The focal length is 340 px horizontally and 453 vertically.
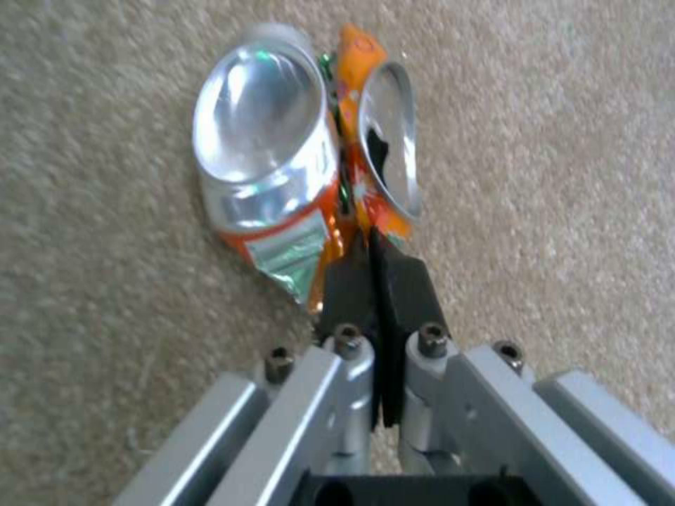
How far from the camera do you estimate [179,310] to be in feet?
0.424

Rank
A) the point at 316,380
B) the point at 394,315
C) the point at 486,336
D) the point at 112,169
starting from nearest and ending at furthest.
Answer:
the point at 316,380
the point at 394,315
the point at 112,169
the point at 486,336

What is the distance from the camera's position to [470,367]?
0.255 ft

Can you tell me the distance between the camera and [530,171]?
0.211m

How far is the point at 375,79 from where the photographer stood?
14.2 centimetres

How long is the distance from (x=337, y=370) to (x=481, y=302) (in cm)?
12.1

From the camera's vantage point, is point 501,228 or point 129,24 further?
point 501,228

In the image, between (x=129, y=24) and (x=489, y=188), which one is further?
(x=489, y=188)

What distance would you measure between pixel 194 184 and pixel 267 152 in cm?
3.9

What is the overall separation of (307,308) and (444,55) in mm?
153

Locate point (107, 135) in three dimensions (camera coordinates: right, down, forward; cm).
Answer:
(-9.1, -3.5, 13.4)

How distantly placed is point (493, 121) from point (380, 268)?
0.138 meters

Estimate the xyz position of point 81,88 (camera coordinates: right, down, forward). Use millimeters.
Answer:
(-102, -49, 135)

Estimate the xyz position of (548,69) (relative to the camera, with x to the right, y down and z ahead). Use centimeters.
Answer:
(15.3, -10.1, 24.6)

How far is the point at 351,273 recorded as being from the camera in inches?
4.68

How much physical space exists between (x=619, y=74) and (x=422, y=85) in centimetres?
20.8

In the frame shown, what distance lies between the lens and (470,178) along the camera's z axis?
0.192 meters

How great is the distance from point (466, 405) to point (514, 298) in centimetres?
12.3

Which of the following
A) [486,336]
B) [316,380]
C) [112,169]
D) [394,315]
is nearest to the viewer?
[316,380]

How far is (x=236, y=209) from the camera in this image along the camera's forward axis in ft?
0.410

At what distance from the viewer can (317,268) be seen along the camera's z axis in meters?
0.136

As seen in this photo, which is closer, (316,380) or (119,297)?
(316,380)

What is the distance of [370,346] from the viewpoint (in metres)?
0.096
